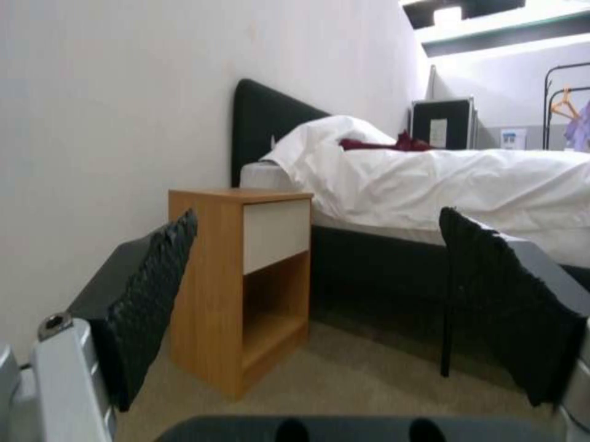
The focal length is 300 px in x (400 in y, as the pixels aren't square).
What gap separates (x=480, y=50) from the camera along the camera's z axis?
4.769 m

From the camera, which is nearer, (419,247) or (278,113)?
(419,247)

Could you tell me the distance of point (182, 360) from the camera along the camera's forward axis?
96.3cm

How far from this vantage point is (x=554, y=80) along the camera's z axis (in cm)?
340.3

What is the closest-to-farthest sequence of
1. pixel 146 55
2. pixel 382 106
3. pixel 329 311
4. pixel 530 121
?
pixel 146 55
pixel 329 311
pixel 382 106
pixel 530 121

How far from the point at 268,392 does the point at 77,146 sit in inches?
32.01

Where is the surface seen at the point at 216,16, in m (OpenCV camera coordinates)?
(-0.348, -0.681, 1.316)

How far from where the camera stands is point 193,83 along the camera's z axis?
1256mm

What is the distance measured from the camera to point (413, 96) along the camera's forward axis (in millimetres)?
4336

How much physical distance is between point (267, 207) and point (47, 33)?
28.33 inches

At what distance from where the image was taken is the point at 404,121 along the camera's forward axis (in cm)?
401.1

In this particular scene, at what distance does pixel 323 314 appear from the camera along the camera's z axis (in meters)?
1.360

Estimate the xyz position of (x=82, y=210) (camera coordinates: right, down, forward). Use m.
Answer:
(-0.675, -0.028, 0.946)

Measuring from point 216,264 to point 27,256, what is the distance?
532 millimetres

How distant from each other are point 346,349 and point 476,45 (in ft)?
17.185

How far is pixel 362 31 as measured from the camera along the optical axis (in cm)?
262.3

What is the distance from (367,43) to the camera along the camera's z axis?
108.08 inches

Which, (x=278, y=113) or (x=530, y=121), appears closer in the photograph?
(x=278, y=113)

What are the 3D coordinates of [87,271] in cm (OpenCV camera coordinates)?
(-67.3, 11.8, 96.8)

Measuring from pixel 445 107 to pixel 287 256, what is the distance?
3.656m

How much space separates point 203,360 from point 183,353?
9.6cm

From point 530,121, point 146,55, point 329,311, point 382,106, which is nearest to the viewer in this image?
point 146,55

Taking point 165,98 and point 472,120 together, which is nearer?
point 165,98
